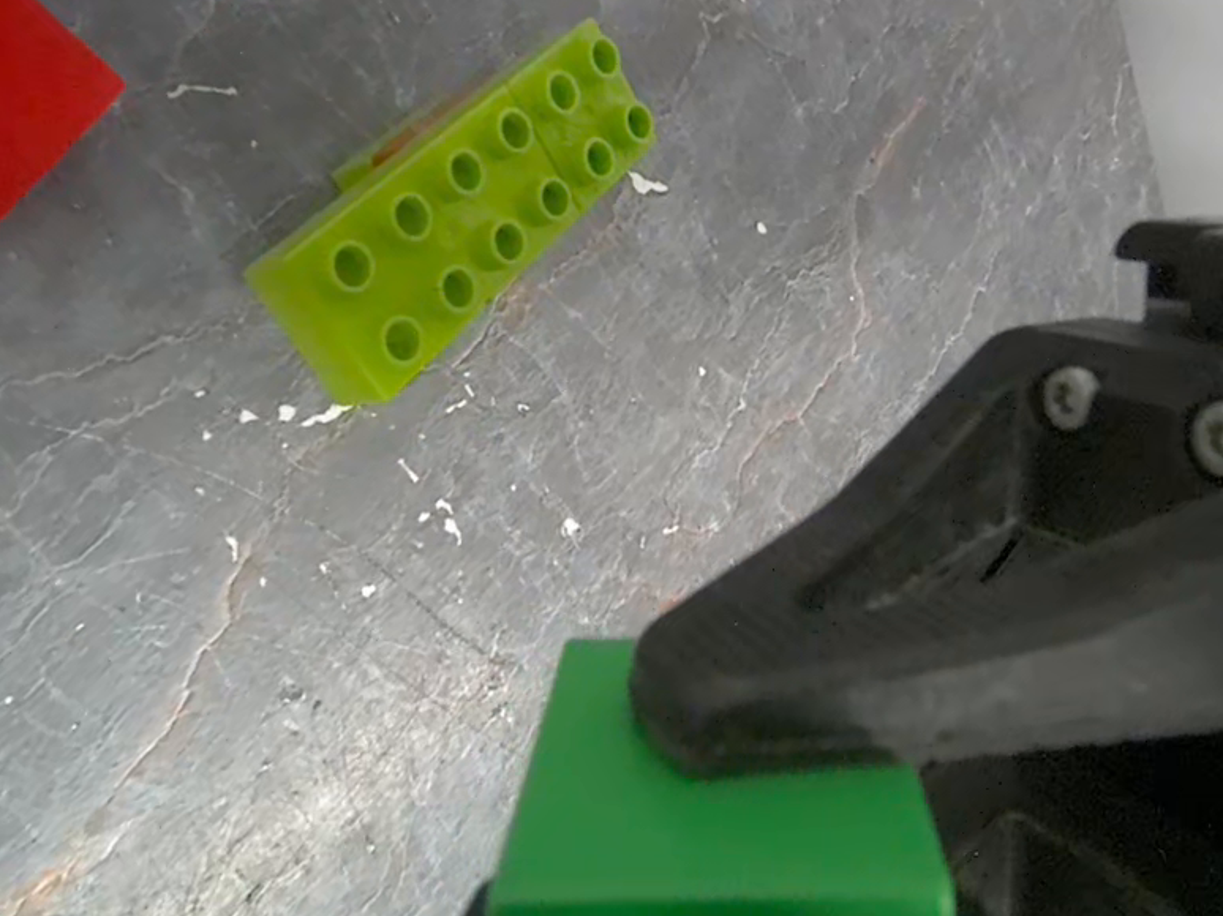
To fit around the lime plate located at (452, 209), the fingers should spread 3.5 centimeters.
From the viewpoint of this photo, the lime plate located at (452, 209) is 21.5 centimeters away.
